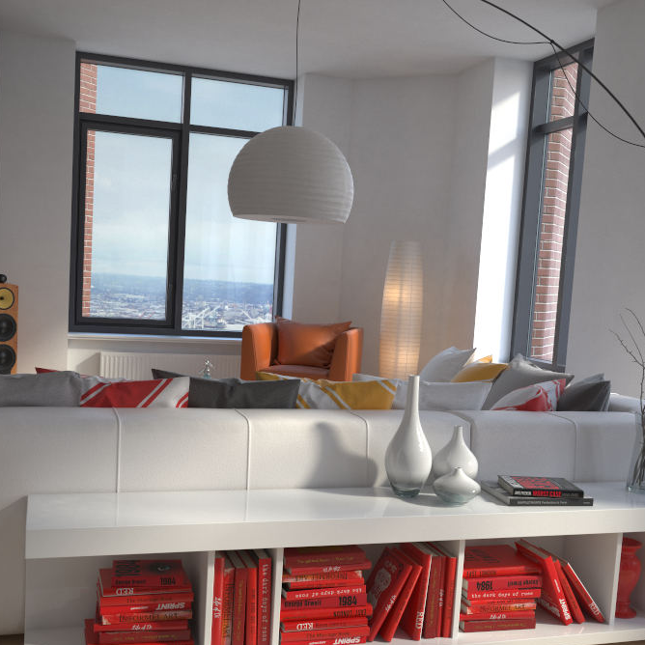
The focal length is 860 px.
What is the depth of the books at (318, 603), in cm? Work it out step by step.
Opposite edges: (280, 604), (366, 599)
True size ≈ 27.4 cm
Size in the image = √((366 - 280)² + (604 - 599)²) = 86 px
Depth = focal length × true size / size in the image = 860 × 27.4 / 86 = 274.0 cm
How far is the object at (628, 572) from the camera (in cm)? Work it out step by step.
Opposite edges: (633, 538), (625, 618)
True size ≈ 28.3 cm
Size in the image = √((633 - 625)² + (618 - 538)²) = 80 px
Depth = focal length × true size / size in the image = 860 × 28.3 / 80 = 304.2 cm
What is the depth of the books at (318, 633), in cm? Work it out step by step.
Opposite edges: (279, 636), (369, 630)
True size ≈ 28.1 cm
Size in the image = √((369 - 279)² + (636 - 630)²) = 90 px
Depth = focal length × true size / size in the image = 860 × 28.1 / 90 = 268.5 cm
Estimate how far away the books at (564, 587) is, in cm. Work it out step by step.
Opposite edges: (541, 546), (580, 623)
True size ≈ 29.8 cm
Size in the image = √((580 - 541)² + (623 - 546)²) = 86 px
Depth = focal length × true size / size in the image = 860 × 29.8 / 86 = 298.0 cm
